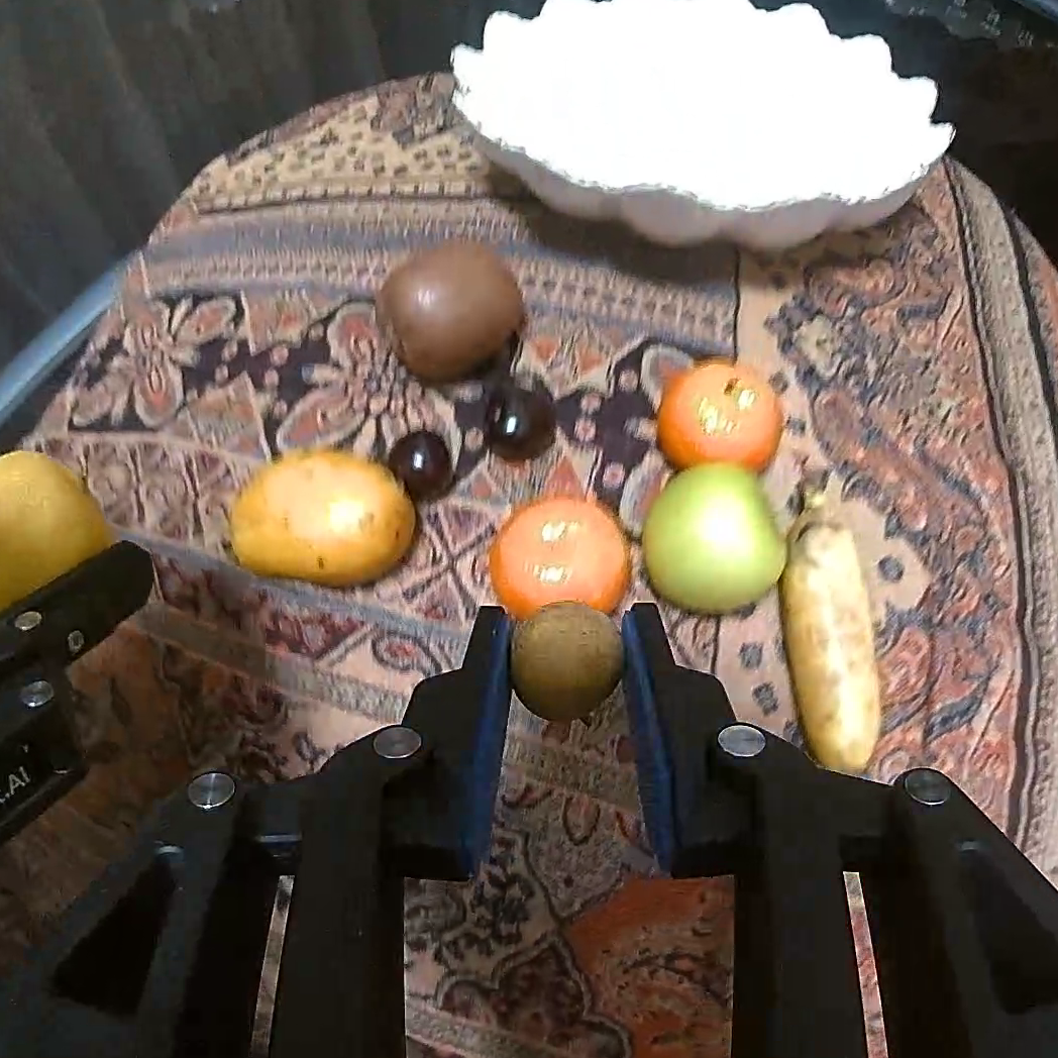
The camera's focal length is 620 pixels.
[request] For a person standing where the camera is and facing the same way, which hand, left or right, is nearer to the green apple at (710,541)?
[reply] right
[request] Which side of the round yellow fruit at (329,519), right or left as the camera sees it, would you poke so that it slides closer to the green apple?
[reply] left
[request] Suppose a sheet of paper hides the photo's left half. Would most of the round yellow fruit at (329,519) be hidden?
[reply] yes
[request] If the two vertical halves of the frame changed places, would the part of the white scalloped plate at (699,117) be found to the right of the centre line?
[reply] no
